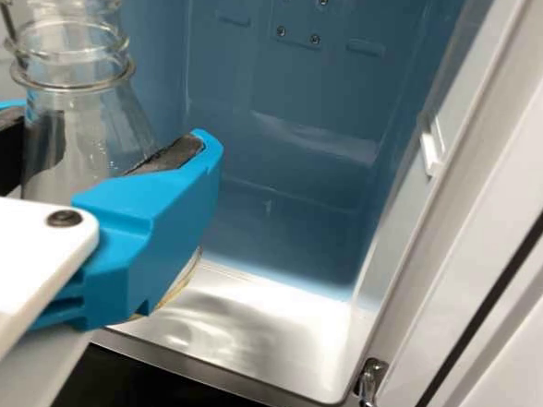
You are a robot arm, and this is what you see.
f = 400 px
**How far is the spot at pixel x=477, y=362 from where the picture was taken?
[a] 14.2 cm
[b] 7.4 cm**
a

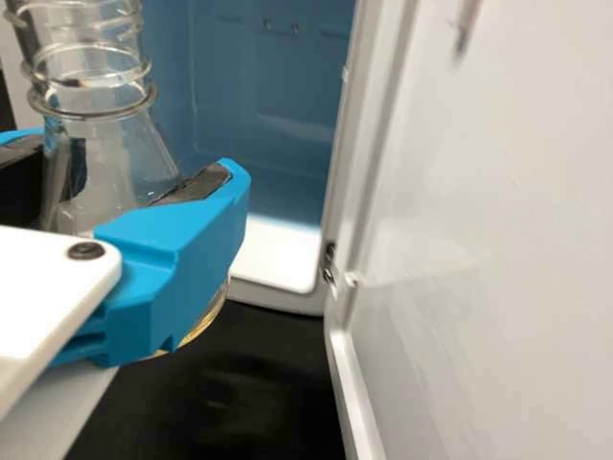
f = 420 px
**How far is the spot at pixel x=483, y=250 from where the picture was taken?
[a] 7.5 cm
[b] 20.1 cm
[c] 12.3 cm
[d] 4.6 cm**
c

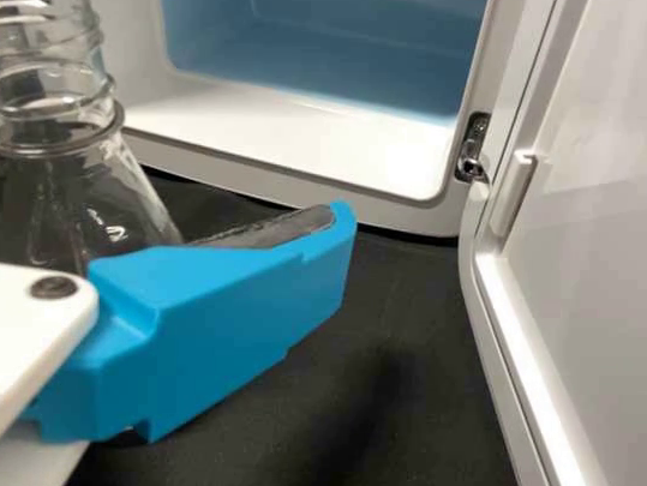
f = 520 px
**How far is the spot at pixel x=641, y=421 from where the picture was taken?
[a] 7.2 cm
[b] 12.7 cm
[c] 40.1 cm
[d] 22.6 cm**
b

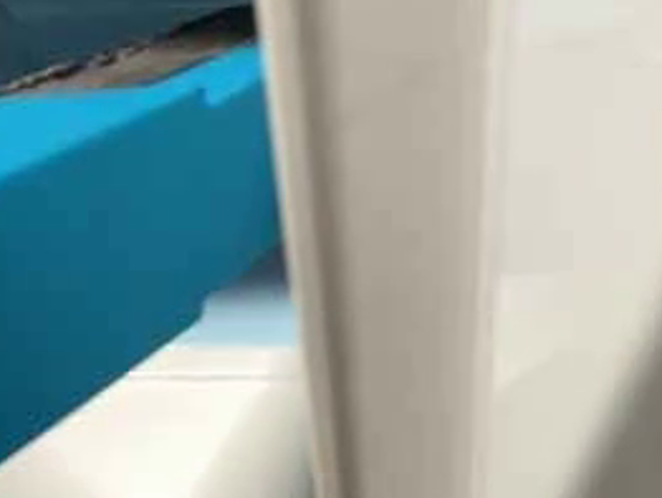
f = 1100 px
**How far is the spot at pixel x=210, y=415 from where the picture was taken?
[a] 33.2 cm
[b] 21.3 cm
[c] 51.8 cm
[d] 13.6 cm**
b

